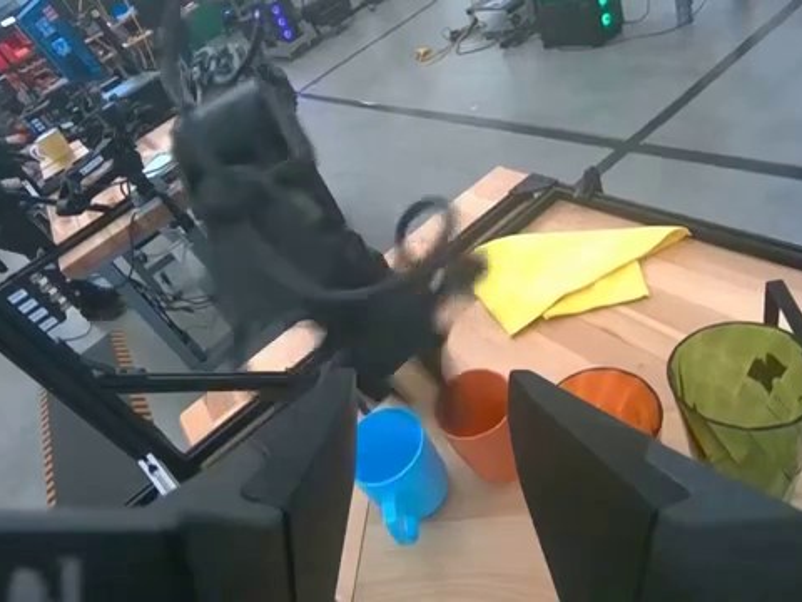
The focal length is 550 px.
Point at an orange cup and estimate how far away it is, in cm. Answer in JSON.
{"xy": [607, 387], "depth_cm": 45.8}
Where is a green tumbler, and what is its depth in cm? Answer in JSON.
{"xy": [746, 370], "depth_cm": 39.7}
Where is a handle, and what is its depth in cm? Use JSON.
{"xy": [403, 525], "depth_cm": 51.3}
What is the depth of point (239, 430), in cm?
81.5
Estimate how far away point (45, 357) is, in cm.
58.9
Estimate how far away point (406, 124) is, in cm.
381.2
